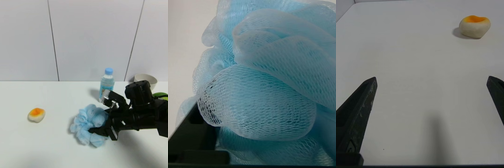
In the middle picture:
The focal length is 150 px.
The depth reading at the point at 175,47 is 19.8 centimeters.
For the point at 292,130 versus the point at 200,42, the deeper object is the point at 200,42.
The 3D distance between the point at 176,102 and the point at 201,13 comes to 12.9 centimeters.
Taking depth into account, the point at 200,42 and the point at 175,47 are 3.3 centimeters apart.
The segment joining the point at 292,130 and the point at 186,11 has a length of 22.1 centimeters.
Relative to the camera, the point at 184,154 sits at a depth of 6.4 centimeters.
